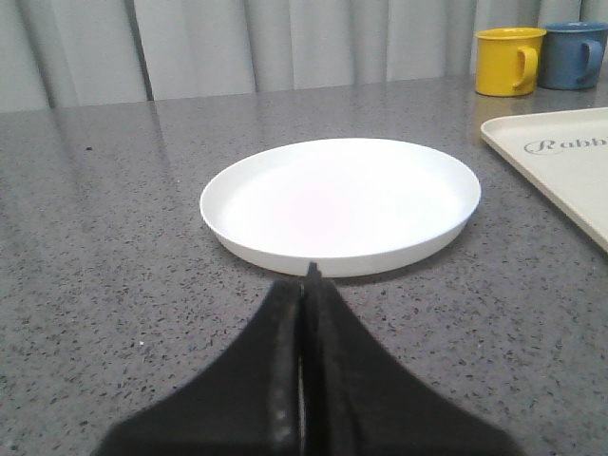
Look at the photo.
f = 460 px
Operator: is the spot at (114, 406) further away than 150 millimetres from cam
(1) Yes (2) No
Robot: (1)
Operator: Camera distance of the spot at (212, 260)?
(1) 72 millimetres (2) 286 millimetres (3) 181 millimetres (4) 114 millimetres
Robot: (2)
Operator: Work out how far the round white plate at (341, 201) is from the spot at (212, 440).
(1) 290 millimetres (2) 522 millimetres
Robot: (1)
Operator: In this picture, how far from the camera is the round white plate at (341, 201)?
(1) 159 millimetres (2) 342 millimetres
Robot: (2)
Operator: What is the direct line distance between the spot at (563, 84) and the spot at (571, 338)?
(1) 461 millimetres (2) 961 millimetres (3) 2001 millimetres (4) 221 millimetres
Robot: (1)
